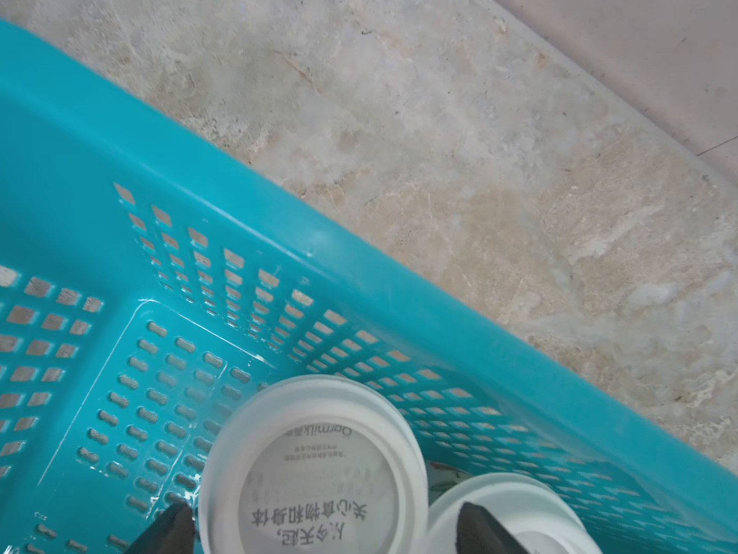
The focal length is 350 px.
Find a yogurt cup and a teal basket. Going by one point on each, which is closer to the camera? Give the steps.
Yogurt cup: at (320, 530), depth ≈ 10.4 cm
Teal basket: at (87, 282), depth ≈ 15.2 cm
Depths: 10.4 < 15.2
Closer: yogurt cup
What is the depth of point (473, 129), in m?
0.217
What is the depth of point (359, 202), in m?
0.204
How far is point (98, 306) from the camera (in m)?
0.164
